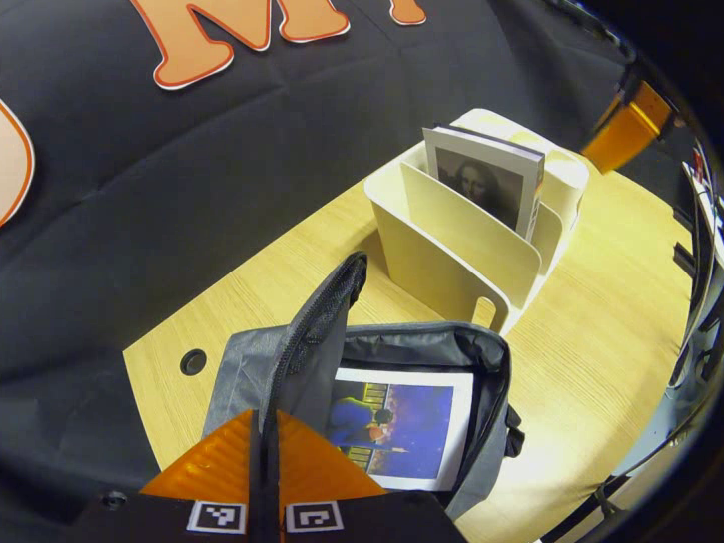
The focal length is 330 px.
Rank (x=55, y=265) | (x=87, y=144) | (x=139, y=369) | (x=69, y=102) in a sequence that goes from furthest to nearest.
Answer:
1. (x=139, y=369)
2. (x=55, y=265)
3. (x=87, y=144)
4. (x=69, y=102)

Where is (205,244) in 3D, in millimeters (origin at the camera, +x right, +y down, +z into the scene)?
(-276, -59, 518)

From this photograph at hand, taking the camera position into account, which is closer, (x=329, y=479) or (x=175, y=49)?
(x=329, y=479)

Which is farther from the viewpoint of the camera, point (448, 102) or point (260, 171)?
point (448, 102)

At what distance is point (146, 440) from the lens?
14.79 inches

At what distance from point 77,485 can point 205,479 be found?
82.0cm

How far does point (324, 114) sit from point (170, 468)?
1.981 ft

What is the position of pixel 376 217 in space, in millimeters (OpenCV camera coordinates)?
(23, -83, 432)

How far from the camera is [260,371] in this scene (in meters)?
0.417

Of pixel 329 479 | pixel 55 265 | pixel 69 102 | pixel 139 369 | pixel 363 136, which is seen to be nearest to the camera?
pixel 329 479

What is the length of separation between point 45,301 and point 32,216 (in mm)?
176

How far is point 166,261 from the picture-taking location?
0.471 m

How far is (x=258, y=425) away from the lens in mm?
112

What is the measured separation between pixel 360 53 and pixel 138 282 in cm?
63.0

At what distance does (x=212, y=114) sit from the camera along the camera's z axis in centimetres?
37.7

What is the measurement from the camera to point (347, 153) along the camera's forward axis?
0.639 metres

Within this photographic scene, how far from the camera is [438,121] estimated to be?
719 millimetres

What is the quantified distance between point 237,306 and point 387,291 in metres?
0.277

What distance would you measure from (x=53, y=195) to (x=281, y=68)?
39.8cm

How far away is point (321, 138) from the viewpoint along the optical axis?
559 millimetres

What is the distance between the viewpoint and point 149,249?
42.9 centimetres

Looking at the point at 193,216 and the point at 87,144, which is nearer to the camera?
the point at 87,144

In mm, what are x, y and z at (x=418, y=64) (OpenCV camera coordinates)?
(168, -484, 540)
